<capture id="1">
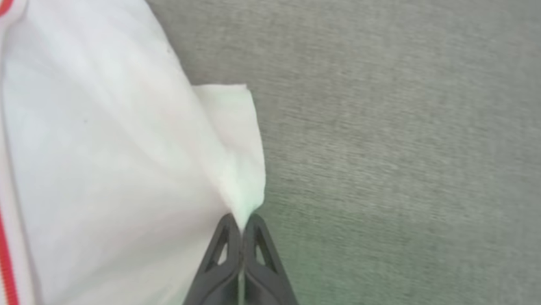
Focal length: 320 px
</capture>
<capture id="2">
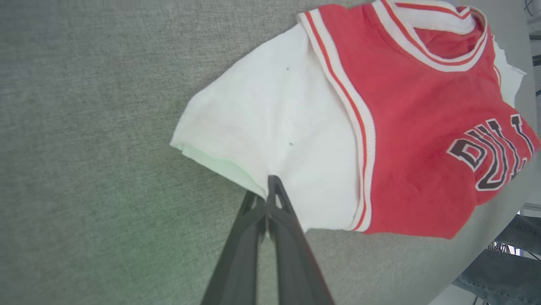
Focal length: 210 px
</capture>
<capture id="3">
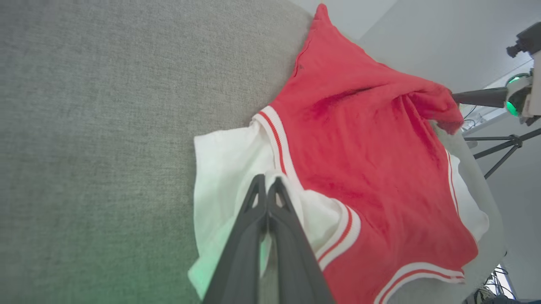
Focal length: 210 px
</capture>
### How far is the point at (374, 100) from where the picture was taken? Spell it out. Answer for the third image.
twenty-two centimetres

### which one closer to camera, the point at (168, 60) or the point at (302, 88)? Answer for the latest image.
the point at (168, 60)

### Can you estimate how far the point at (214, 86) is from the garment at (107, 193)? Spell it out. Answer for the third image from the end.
six centimetres

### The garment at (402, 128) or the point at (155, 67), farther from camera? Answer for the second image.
the garment at (402, 128)

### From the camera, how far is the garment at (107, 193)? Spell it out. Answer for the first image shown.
eleven centimetres

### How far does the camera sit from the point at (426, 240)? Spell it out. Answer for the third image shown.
twenty centimetres

